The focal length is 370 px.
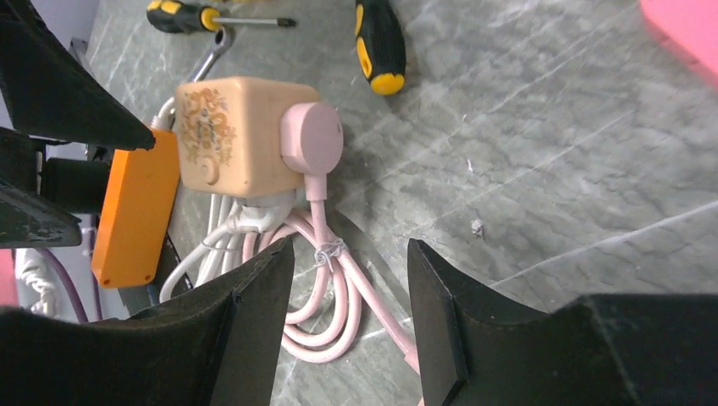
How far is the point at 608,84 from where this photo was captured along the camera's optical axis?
0.477 feet

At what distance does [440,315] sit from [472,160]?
0.363ft

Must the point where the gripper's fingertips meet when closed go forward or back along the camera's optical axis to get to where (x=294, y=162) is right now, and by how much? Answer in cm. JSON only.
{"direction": "forward", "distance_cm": 3.1}

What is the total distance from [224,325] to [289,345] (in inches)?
7.35

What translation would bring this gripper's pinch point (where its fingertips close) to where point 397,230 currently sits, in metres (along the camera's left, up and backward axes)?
(-0.023, 0.003, -0.054)

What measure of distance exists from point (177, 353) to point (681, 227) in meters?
0.16

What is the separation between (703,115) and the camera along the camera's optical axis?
0.13 m

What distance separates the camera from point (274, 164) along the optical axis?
17.9 centimetres

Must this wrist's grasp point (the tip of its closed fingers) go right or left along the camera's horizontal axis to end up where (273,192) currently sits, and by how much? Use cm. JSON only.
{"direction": "left", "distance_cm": 4.1}

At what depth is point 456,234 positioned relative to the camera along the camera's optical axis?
0.597ft

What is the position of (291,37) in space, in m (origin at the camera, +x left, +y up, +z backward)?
(0.053, 0.118, -0.264)

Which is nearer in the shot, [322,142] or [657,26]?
[657,26]

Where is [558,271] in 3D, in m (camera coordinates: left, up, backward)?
(-0.081, -0.029, -0.154)

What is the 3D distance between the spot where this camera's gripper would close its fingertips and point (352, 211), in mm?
75

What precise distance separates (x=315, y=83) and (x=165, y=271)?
25.4 cm

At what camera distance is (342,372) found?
223 mm

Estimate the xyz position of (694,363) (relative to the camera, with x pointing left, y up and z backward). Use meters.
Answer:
(-0.028, -0.014, -0.031)

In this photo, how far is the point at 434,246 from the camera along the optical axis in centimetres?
18.9

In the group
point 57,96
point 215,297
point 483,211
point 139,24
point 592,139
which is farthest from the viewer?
point 139,24

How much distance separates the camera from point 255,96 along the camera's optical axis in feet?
0.55

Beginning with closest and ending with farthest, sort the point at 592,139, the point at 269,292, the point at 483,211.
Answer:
the point at 269,292
the point at 592,139
the point at 483,211

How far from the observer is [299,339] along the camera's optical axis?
239mm

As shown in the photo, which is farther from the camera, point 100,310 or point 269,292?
point 100,310

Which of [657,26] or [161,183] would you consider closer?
[657,26]

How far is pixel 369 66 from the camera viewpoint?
0.19 meters

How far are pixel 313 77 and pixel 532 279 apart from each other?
183 millimetres

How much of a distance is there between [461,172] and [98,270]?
348 mm
